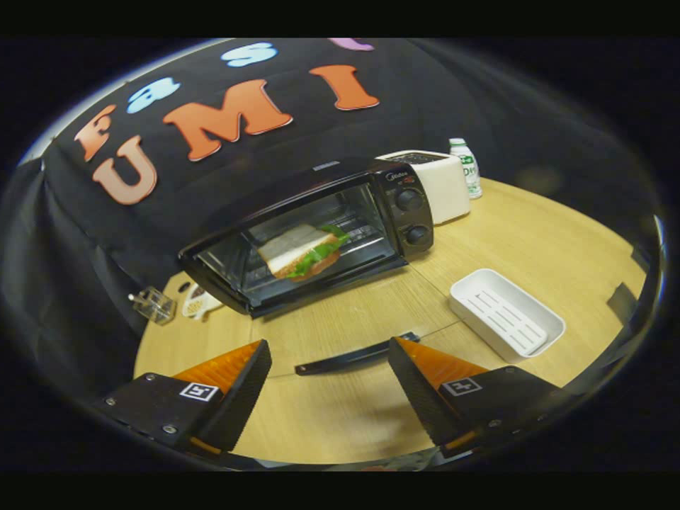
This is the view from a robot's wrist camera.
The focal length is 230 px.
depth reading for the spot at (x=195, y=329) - 42.4 cm
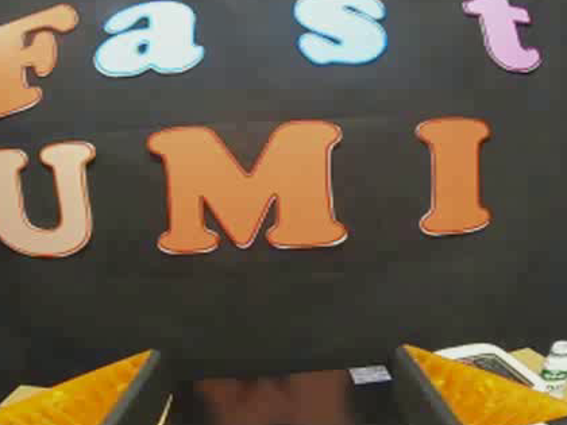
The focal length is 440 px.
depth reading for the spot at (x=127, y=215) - 79.2 cm
